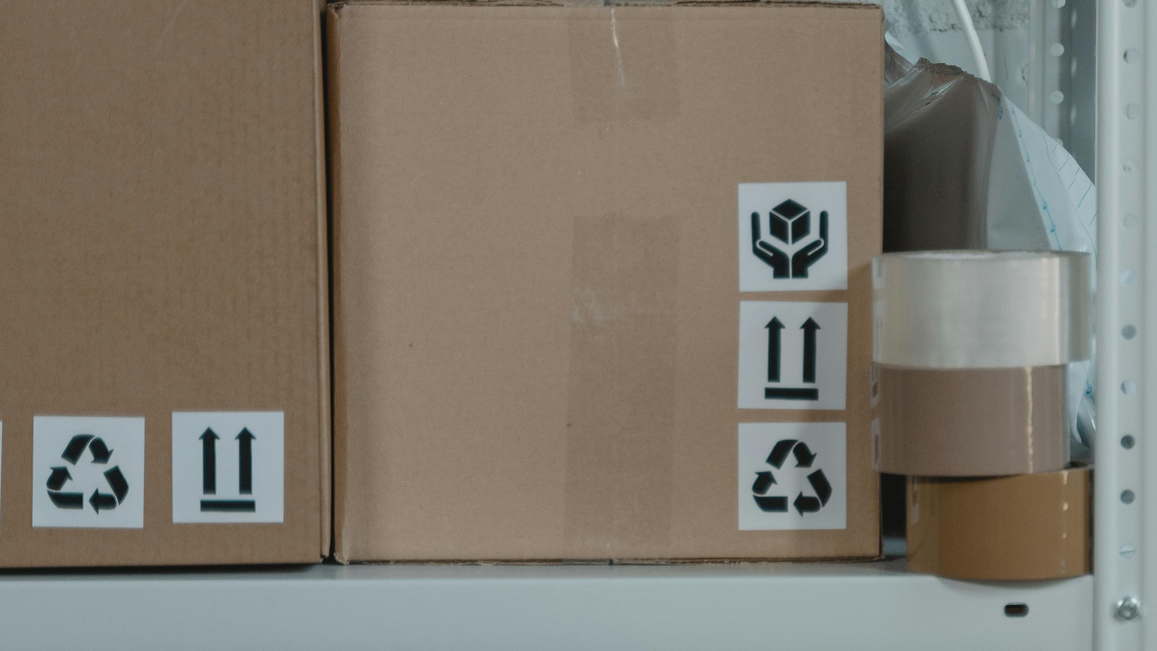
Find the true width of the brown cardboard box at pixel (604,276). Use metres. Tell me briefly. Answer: roughly 0.284 m
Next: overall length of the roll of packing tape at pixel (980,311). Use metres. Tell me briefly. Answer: 0.105 m end to end.
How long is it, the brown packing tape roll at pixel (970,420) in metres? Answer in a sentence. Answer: It measures roughly 0.092 m.
